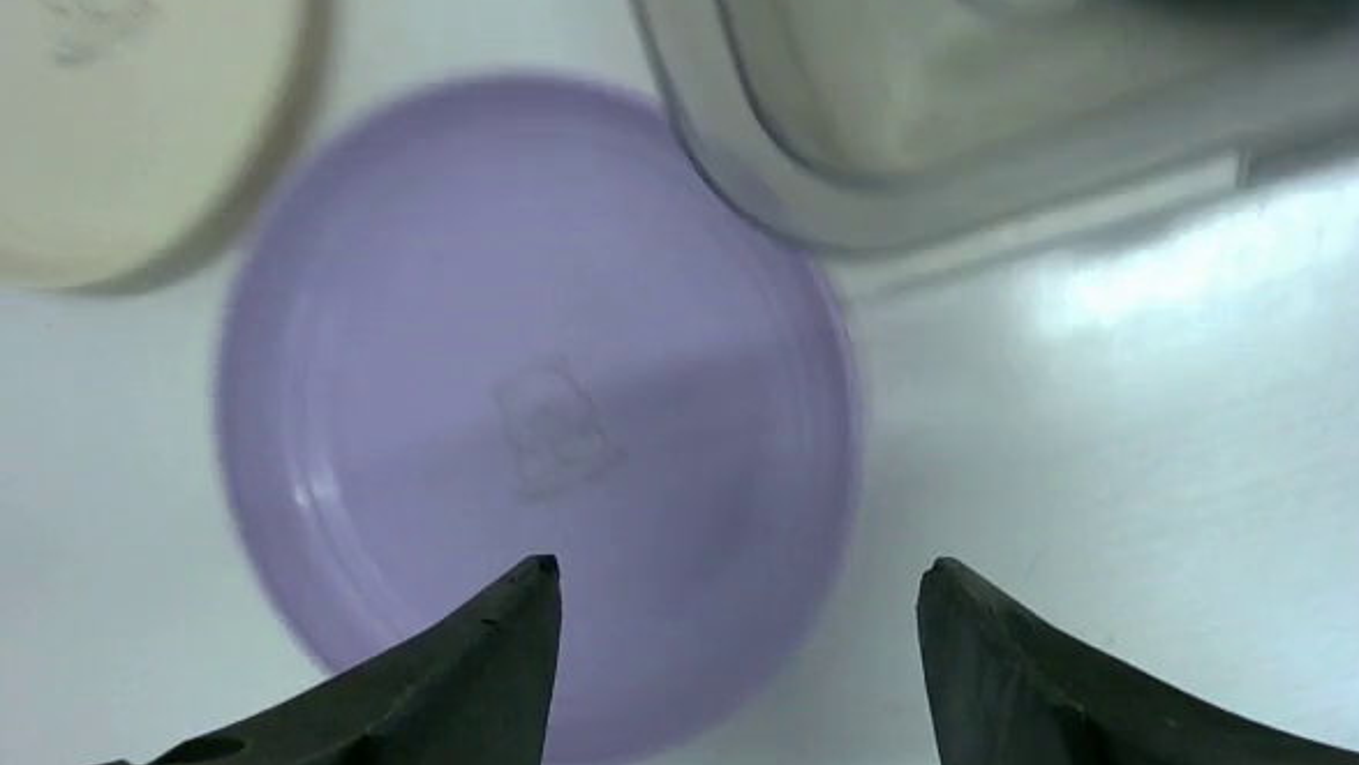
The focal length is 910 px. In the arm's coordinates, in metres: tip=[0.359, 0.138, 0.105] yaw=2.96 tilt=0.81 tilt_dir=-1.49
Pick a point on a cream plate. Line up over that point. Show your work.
Cream plate: pixel (139, 75)
Where the gripper would land: (847, 491)
Error right in the picture ≈ -0.233 m
Error up in the picture ≈ 0.131 m
Picture right, in the arm's axes = (cos(yaw), sin(yaw)) = (cos(2.96), sin(2.96)) = (-0.984, 0.181)
Picture up, in the arm's axes = (-sin(yaw), cos(yaw)) = (-0.181, -0.984)
Move = error right × picture right + error up × picture up = -0.233 × (-0.984, 0.181) + 0.131 × (-0.181, -0.984) = (0.206, -0.171) m
Target = tip + move = (0.359, 0.138) + (0.206, -0.171) = (0.565, -0.033) m
Length of the move = √(0.206² + (-0.171)²) = 0.268 m
Lined up already (within 0.02 m)? 0.268 ≥ 0.02, so no
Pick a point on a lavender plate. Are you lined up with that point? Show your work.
Lavender plate: pixel (535, 412)
Where the gripper would land: (847, 491)
Error right in the picture ≈ -0.095 m
Error up in the picture ≈ 0.021 m
Picture right, in the arm's axes = (cos(yaw), sin(yaw)) = (cos(2.96), sin(2.96)) = (-0.984, 0.181)
Picture up, in the arm's axes = (-sin(yaw), cos(yaw)) = (-0.181, -0.984)
Move = error right × picture right + error up × picture up = -0.095 × (-0.984, 0.181) + 0.021 × (-0.181, -0.984) = (0.090, -0.038) m
Target = tip + move = (0.359, 0.138) + (0.090, -0.038) = (0.449, 0.100) m
Length of the move = √(0.090² + (-0.038)²) = 0.098 m
Lined up (within 0.02 m)? 0.098 ≥ 0.02, so no
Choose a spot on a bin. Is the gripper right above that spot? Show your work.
Bin: pixel (971, 88)
Where the gripper would land: (847, 491)
Error right in the picture ≈ 0.033 m
Error up in the picture ≈ 0.109 m
Picture right, in the arm's axes = (cos(yaw), sin(yaw)) = (cos(2.96), sin(2.96)) = (-0.984, 0.181)
Picture up, in the arm's axes = (-sin(yaw), cos(yaw)) = (-0.181, -0.984)
Move = error right × picture right + error up × picture up = 0.033 × (-0.984, 0.181) + 0.109 × (-0.181, -0.984) = (-0.052, -0.101) m
Target = tip + move = (0.359, 0.138) + (-0.052, -0.101) = (0.307, 0.037) m
Length of the move = √((-0.052)² + (-0.101)²) = 0.114 m
Lined up (within 0.02 m)? 0.114 ≥ 0.02, so no
